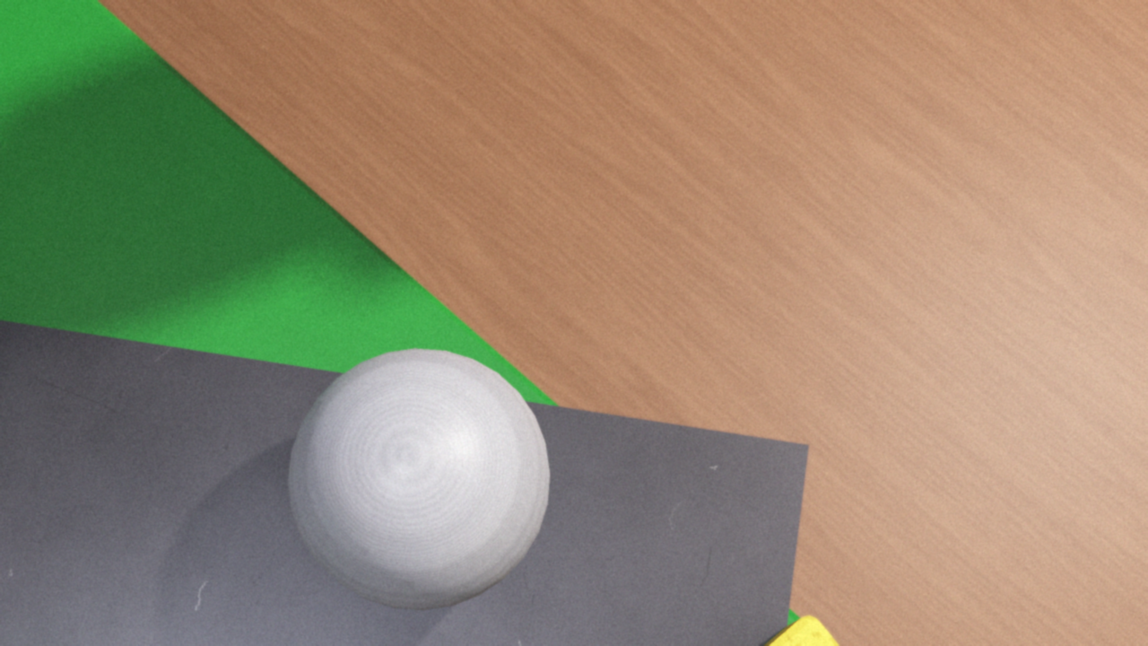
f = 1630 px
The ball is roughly 6.4 centimetres across.
